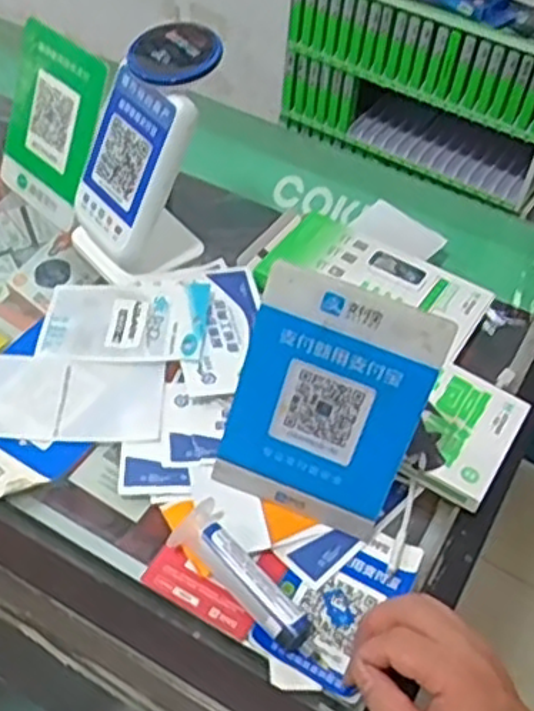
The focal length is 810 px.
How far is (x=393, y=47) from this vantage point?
1.204 metres

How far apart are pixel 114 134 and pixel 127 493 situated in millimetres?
297

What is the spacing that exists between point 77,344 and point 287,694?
1.068 ft

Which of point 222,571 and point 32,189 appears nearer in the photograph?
point 222,571

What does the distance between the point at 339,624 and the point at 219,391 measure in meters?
0.200

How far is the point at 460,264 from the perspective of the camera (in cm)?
85.8

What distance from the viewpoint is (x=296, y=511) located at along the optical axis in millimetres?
573

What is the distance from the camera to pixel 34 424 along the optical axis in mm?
614

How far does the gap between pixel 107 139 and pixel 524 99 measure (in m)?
0.730

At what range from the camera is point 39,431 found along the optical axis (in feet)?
1.999

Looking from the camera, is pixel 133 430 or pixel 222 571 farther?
pixel 133 430

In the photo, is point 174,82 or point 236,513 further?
point 174,82

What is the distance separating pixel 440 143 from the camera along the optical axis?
4.405 feet

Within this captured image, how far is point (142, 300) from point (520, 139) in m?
0.775

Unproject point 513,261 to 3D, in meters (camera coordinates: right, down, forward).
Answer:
(0.248, -0.094, 0.833)

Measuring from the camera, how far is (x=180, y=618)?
0.522m

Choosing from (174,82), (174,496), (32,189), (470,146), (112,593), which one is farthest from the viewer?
(470,146)

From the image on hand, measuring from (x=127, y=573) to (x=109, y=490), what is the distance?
0.065 meters

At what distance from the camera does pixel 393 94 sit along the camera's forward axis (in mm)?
1268

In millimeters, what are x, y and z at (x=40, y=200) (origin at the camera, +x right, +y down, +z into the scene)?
(-216, -147, 772)

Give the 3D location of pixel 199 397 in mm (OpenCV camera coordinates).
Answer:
(-53, 33, 631)

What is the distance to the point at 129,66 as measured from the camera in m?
0.658

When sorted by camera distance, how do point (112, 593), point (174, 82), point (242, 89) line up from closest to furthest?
point (112, 593) < point (174, 82) < point (242, 89)
